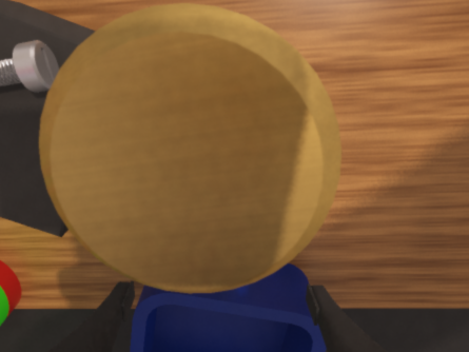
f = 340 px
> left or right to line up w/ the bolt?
left
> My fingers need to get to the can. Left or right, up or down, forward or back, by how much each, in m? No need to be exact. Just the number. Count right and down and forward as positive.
(-0.01, -0.08, -0.07)
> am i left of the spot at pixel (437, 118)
yes
